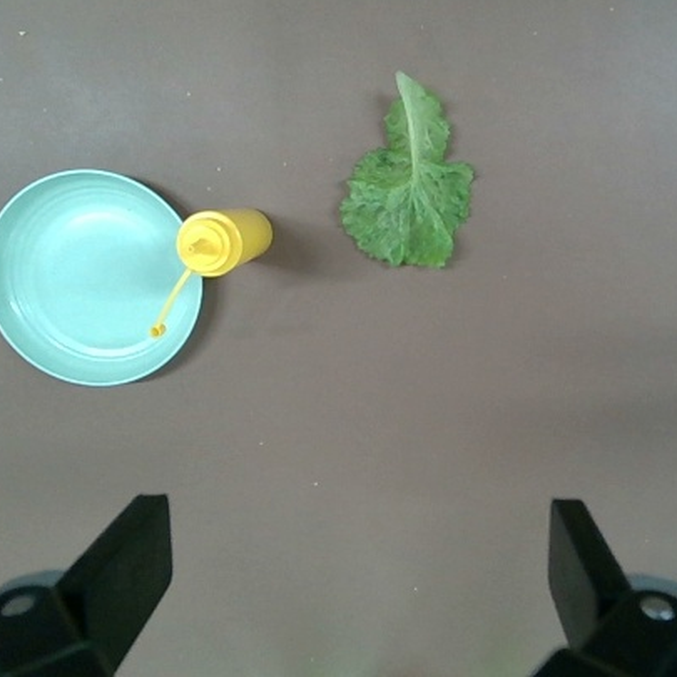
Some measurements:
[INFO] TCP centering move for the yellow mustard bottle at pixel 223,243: 11.7 centimeters to the left / 5.1 centimeters up
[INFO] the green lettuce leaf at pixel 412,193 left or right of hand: Right
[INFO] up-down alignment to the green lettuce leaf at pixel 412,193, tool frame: 8.8 centimeters up
